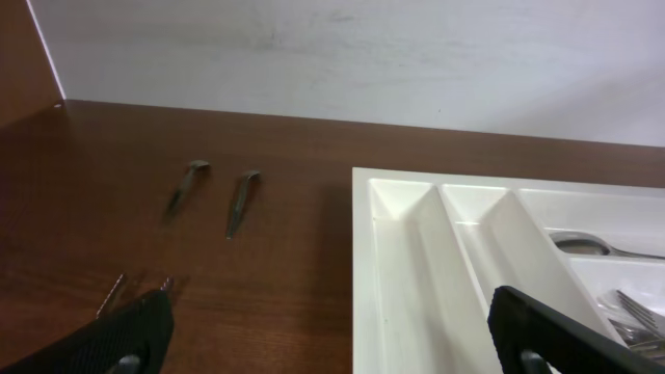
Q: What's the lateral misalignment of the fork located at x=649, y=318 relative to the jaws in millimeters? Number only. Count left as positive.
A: -268
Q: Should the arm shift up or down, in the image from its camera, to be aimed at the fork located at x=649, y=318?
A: down
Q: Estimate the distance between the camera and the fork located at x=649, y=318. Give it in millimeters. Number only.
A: 283
